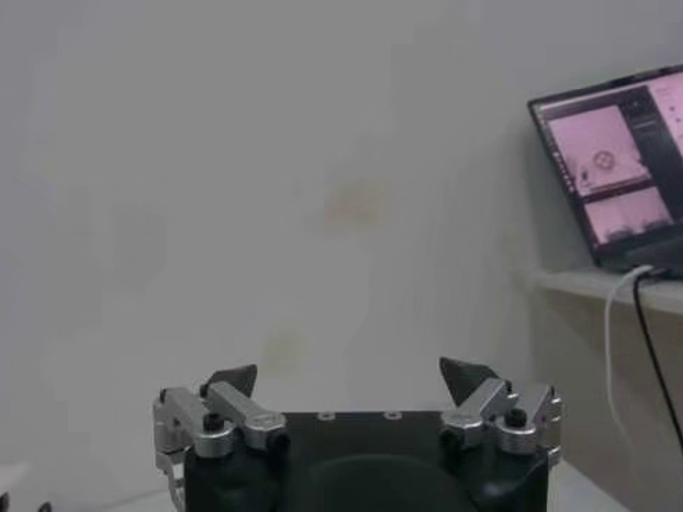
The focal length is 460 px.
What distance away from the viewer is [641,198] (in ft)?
2.15

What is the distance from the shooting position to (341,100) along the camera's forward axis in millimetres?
667

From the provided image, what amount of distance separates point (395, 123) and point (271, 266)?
0.910 ft

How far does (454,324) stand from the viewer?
70.1 centimetres

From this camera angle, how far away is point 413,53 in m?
0.68

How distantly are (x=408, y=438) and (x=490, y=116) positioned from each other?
651 mm

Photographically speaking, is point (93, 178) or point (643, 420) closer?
point (93, 178)

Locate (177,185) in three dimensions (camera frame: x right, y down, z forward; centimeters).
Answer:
(-22.8, -9.7, 63.1)

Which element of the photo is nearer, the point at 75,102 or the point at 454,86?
the point at 75,102

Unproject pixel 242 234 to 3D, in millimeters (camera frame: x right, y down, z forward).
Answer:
(-140, -30, 647)

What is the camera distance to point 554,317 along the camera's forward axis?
726mm

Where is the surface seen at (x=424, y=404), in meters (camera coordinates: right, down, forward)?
(0.126, 0.224, 0.693)

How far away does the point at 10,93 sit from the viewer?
595 millimetres

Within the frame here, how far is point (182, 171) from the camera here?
632 mm

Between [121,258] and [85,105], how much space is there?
0.21 meters

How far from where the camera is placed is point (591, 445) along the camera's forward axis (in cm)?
73.2

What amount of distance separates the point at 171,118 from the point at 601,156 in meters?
0.62

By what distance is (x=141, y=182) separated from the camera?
2.043 feet

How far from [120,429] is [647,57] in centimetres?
98.5

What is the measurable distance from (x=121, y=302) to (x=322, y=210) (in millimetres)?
306
